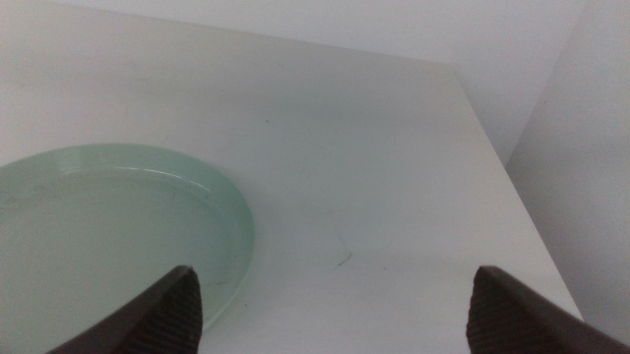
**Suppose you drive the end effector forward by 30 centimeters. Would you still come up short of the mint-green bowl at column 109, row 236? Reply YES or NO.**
NO

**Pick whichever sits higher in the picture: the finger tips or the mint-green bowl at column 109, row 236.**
The mint-green bowl at column 109, row 236 is higher in the picture.

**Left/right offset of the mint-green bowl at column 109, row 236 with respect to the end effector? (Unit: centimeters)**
Should be 13.8 centimeters to the left.

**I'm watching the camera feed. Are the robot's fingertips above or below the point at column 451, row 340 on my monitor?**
The robot's fingertips appear above the point at column 451, row 340 in the image.

